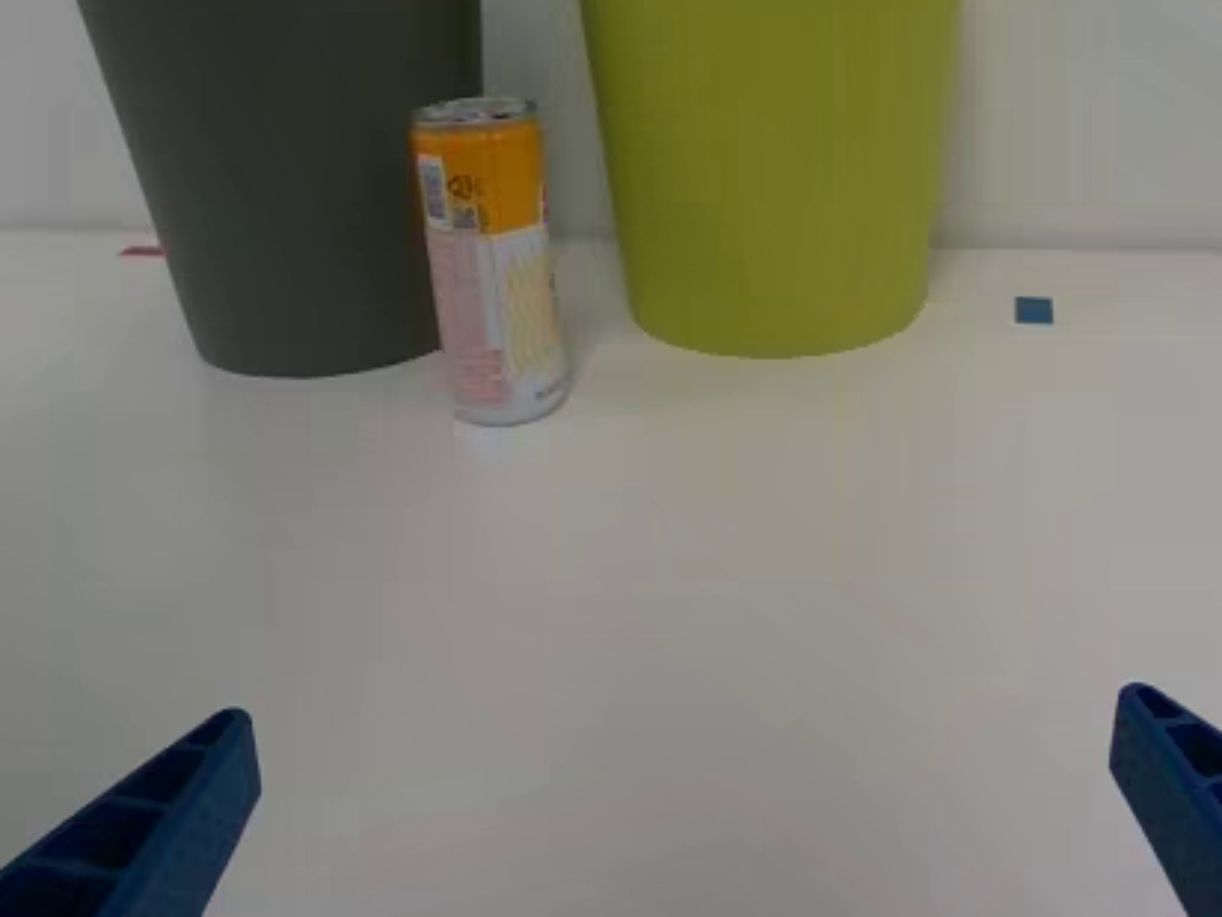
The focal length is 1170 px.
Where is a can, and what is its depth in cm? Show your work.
Location: (493, 265)
Edge pixels: (471, 101), (510, 425)
Size in pixels = √((510 − 471)² + (425 − 101)²) = 326 px
Physical size ≈ 13.9 cm
Distance = focal length × physical size / size in pixels = 1170 × 13.9 / 326 = 49.9 cm
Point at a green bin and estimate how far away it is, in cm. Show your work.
Location: (769, 99)
Edge pixels: (596, 110), (952, 94)
Size in pixels = √((952 − 596)² + (110 − 94)²) = 356 px
Physical size ≈ 17.0 cm
Distance = focal length × physical size / size in pixels = 1170 × 17.0 / 356 = 55.9 cm
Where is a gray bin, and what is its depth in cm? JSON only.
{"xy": [286, 120], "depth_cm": 50.9}
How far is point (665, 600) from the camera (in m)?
0.388
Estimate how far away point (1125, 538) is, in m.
0.409
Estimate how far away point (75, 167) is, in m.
0.825
